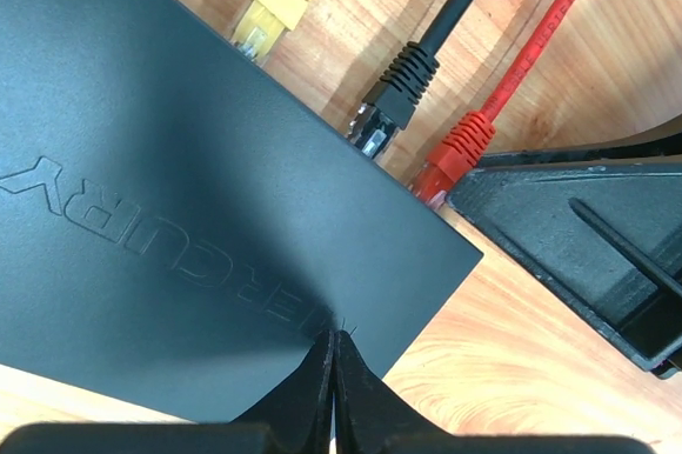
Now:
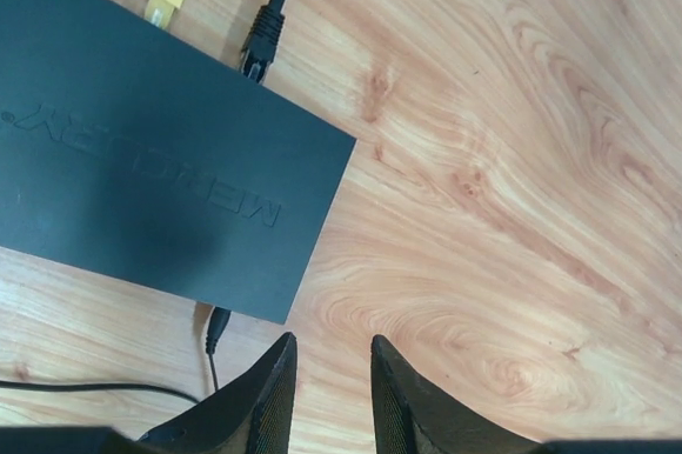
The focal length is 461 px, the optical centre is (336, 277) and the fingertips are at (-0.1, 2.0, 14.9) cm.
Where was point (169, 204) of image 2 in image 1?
[214, 315]
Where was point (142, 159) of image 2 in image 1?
[186, 253]
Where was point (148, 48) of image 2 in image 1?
[221, 83]
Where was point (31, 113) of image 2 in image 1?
[21, 169]
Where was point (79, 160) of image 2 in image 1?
[89, 246]
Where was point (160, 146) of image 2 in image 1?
[214, 235]
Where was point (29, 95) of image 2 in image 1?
[23, 141]
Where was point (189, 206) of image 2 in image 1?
[241, 318]
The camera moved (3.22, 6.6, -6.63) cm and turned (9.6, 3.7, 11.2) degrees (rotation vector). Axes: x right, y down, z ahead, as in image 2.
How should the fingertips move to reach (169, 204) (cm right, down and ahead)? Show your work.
In image 1: (214, 315)
Lens distortion: small
With the camera's turn undone = (214, 315) rotated by (-9.6, -3.7, -11.2) degrees = (195, 423)
Disparity in y = 423 - 204 = 219 px
Pixels from centre = 423 - 277 = 146 px
Depth = (focal length * move down - pixels from centre * move ahead) / disparity = (461 * 6.6 - 146 * (-6.63)) / 219 = (3042.6 - (-967.98)) / 219 = 4010.58 / 219 = 18.3 cm
Right of the camera = (x - centre x) * depth / focal length = (169 - 336) * 18.3 / 461 = -6.6 cm
Down from the camera = (y - centre y) * depth / focal length = (204 - 277) * 18.3 / 461 = -2.9 cm
Offset = (right, down, depth) - fingertips = (-6.6, -2.9, 18.3) - (-0.1, 2.0, 14.9) = (-6.5, -4.9, 3.4) cm
Is that point where the fingertips would close? no
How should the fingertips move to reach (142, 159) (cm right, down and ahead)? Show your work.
In image 1: (186, 253)
Lens distortion: small
With the camera's turn undone = (186, 253) rotated by (-9.6, -3.7, -11.2) degrees = (156, 364)
Disparity in y = 364 - 159 = 205 px
Pixels from centre = 364 - 277 = 87 px
Depth = (focal length * move down - pixels from centre * move ahead) / disparity = (461 * 6.6 - 87 * (-6.63)) / 205 = (3042.6 - (-576.81)) / 205 = 3619.41 / 205 = 17.7 cm
Right of the camera = (x - centre x) * depth / focal length = (142 - 336) * 17.7 / 461 = -7.4 cm
Down from the camera = (y - centre y) * depth / focal length = (159 - 277) * 17.7 / 461 = -4.5 cm
Offset = (right, down, depth) - fingertips = (-7.4, -4.5, 17.7) - (-0.1, 2.0, 14.9) = (-7.3, -6.5, 2.8) cm
Is that point where the fingertips would close? no
